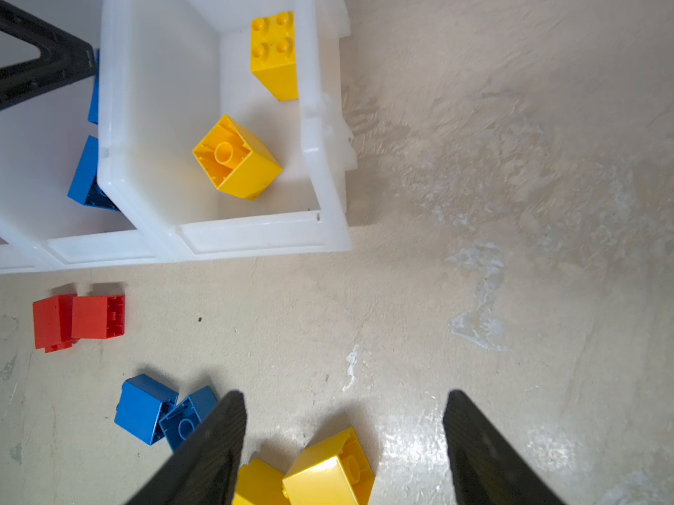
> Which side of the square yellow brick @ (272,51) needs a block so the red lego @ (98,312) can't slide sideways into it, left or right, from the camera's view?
left
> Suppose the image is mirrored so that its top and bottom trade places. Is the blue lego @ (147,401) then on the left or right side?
left
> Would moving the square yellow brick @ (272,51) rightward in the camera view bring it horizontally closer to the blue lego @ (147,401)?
no
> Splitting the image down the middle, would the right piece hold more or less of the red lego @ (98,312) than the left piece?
less
